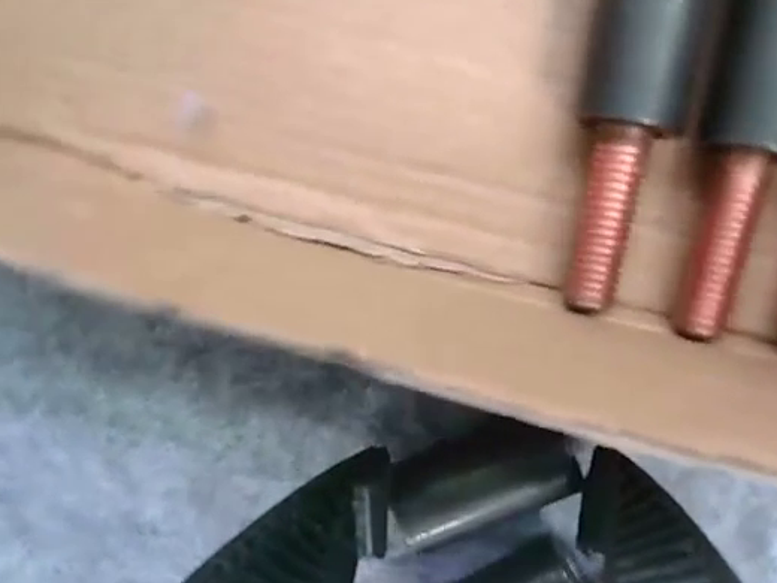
(1) Let me know the length of the bolts. [mm]
Solution: Roughly 33 millimetres.
